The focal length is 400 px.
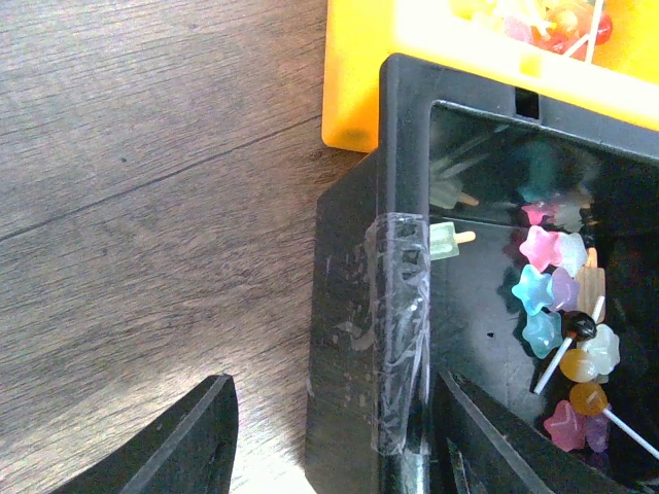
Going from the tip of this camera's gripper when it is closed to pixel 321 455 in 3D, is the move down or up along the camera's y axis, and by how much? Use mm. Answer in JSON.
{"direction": "down", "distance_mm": 29}

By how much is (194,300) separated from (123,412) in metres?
0.040

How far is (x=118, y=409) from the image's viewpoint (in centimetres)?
12.4

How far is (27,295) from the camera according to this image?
4.72 inches

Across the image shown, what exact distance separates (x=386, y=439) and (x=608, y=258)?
177 millimetres

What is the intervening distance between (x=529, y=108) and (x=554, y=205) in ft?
0.240

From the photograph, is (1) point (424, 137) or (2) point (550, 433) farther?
(2) point (550, 433)

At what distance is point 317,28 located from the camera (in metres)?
0.166

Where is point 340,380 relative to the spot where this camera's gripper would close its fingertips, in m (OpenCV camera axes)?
(0.001, 0.002, 0.018)

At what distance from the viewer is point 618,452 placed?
17.3cm

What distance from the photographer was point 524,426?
0.216ft

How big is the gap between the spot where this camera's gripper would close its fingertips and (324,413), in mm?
33

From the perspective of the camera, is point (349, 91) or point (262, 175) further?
point (262, 175)

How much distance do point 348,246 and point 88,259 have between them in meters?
0.083

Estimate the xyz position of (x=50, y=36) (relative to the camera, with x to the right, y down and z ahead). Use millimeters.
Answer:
(-93, -70, 131)

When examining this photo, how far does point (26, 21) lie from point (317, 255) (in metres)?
0.122

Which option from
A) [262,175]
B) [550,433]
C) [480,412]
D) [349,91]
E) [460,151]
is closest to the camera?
[480,412]

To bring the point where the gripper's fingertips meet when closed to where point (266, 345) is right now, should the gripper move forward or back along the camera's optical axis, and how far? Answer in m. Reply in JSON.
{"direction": "forward", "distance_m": 0.047}

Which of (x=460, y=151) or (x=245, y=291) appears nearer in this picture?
(x=460, y=151)

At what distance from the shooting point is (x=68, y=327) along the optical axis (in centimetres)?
12.3

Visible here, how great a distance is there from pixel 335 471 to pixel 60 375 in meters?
0.087

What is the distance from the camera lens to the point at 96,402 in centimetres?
12.3

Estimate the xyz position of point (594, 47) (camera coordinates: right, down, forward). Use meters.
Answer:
(0.130, -0.101, 0.198)

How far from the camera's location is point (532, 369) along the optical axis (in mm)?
178

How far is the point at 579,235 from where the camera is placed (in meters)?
0.189

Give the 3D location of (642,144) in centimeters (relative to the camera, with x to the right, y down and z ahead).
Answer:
(8.1, -2.8, 10.5)

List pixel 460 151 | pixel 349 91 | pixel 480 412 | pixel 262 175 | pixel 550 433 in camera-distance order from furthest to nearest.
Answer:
pixel 550 433 > pixel 262 175 > pixel 349 91 > pixel 460 151 > pixel 480 412
